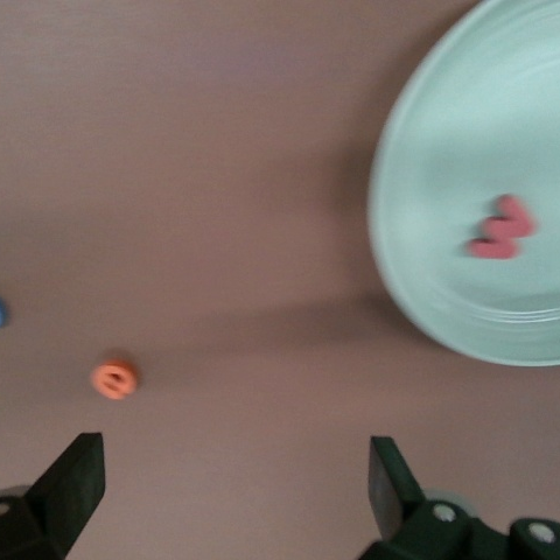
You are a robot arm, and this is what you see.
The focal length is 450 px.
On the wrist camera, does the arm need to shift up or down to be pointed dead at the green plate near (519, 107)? Up
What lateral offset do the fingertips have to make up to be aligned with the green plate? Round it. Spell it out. Thirteen centimetres right
